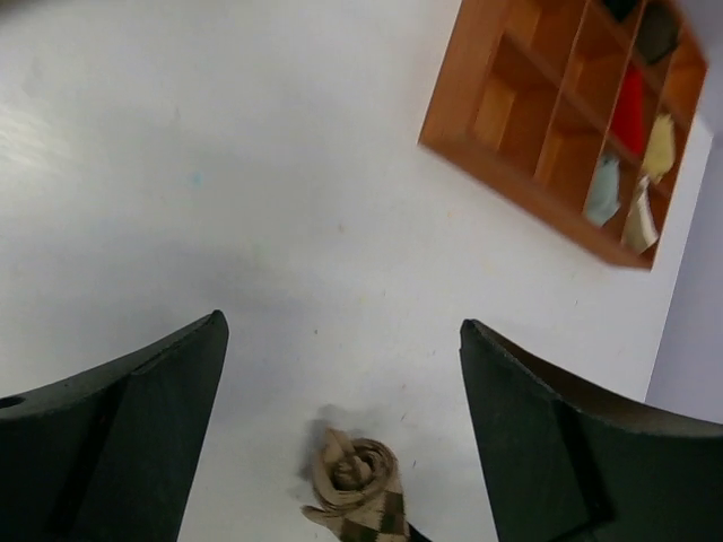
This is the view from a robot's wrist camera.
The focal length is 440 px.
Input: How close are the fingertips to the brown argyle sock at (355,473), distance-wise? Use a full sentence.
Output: The distance separating the brown argyle sock at (355,473) from the fingertips is 18.7 centimeters.
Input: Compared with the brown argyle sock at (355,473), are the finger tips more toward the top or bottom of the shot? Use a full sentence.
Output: The finger tips are closer to the top edge than the brown argyle sock at (355,473).
